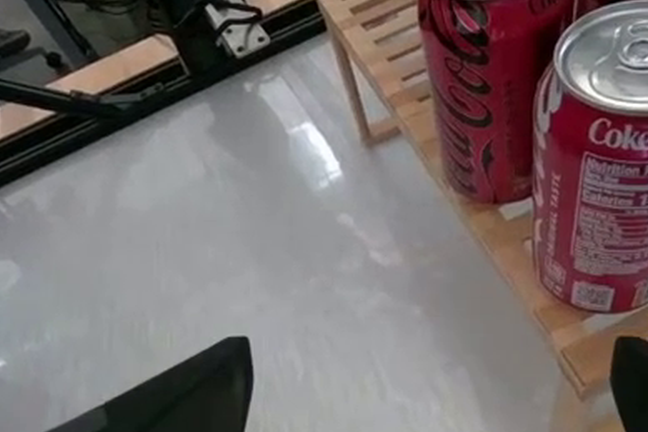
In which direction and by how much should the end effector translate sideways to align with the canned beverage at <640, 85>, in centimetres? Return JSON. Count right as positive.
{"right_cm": 6.6}
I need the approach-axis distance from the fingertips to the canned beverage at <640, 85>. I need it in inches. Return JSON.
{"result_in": 3.0}
